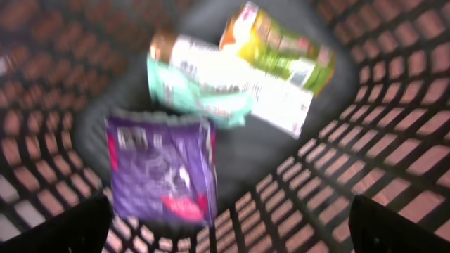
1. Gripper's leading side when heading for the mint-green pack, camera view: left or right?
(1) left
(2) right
1
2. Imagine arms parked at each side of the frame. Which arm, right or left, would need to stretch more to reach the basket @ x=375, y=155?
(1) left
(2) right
1
